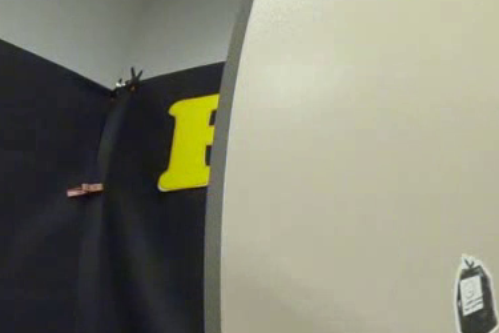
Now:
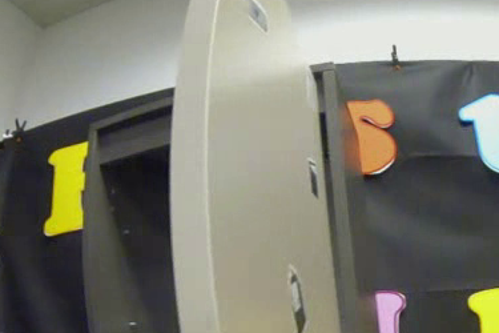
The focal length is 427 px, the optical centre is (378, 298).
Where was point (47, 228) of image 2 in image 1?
[161, 182]
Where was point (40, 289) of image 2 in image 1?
[145, 249]
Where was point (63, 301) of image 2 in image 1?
[175, 266]
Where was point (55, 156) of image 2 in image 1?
[177, 107]
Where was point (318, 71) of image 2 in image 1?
out of view
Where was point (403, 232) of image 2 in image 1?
out of view
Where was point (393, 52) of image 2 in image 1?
out of view
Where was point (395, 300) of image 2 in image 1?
out of view
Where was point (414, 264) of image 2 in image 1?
out of view
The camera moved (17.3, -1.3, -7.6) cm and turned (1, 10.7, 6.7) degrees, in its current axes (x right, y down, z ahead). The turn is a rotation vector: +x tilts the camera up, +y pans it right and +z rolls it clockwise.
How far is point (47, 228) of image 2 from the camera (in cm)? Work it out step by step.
In image 1: (161, 182)
Lens distortion: too large to triangulate
Estimated depth ≈ 87.3 cm
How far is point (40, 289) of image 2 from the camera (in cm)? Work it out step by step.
In image 1: (145, 249)
Lens distortion: too large to triangulate
Estimated depth ≈ 86.6 cm
